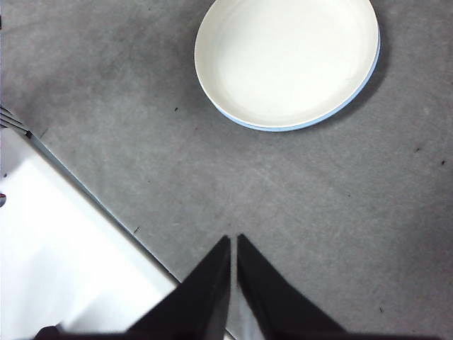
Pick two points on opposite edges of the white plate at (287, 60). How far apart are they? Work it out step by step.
Physical size ~ 20.2 cm
Edges: (195, 65), (375, 65)
Size in pixels = 375 - 195 = 180 px
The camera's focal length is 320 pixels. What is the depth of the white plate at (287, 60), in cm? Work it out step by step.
Distance = focal length * physical size / size in pixels = 320 * 20.2 / 180 = 35.9 cm
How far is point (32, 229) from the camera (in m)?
0.415
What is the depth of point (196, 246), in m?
0.348
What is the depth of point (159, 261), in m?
0.355
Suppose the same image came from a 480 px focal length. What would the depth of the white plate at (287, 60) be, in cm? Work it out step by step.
Distance = focal length * physical size / size in pixels = 480 * 20.2 / 180 = 53.9 cm
